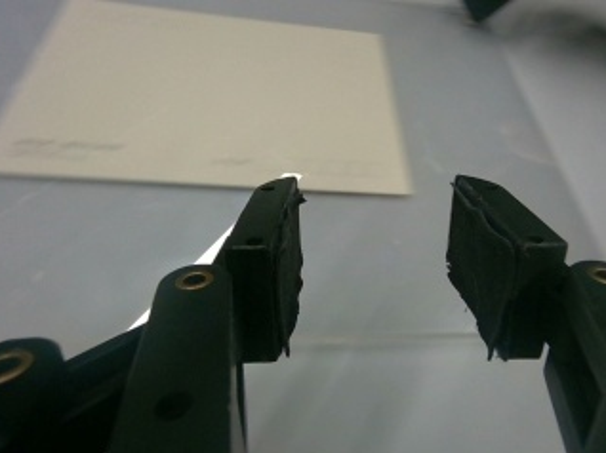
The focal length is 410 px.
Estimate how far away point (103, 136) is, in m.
0.184
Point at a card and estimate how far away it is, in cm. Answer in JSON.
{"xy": [202, 98], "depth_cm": 20.8}
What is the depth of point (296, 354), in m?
0.145
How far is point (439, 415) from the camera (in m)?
0.141
